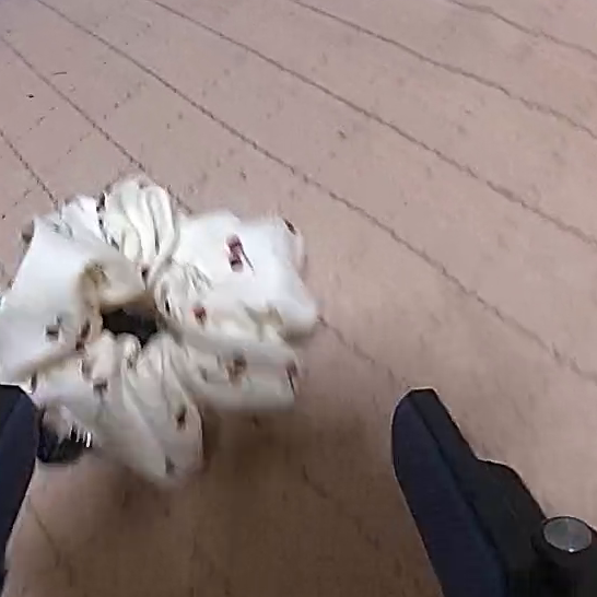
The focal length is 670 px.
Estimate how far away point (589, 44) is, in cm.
21.0
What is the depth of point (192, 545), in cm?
15.9
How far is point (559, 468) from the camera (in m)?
0.136
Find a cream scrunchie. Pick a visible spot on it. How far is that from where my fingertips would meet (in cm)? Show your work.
Where the fingertips would meet: at (218, 408), depth ≈ 12.9 cm
Cream scrunchie: at (221, 279), depth ≈ 16.8 cm
Forward = object depth − fingertip depth = 16.8 − 12.9 = 3.9 cm
Right of the fingertips ≈ 0.1 cm
Down from the fingertips ≈ -2.3 cm
Distance = √(forward² + right² + down²) = √(3.9² + 0.1² + (-2.3)²) = 4.5 cm
